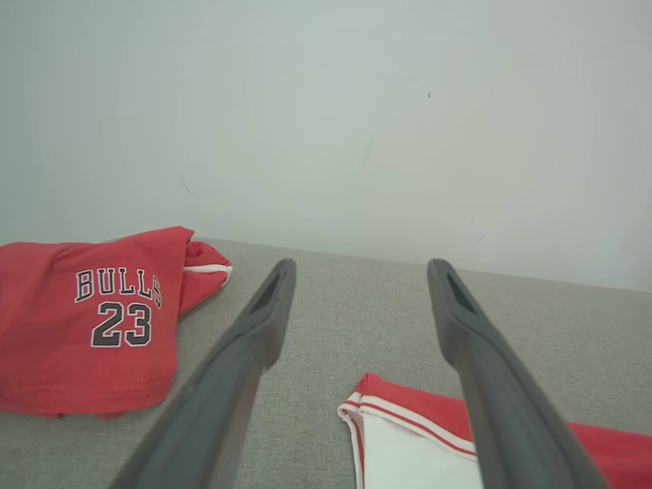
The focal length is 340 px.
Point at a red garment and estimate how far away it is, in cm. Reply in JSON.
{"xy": [55, 313], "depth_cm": 20.7}
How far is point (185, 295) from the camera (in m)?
0.316
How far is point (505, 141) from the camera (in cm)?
58.8
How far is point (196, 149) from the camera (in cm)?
57.5
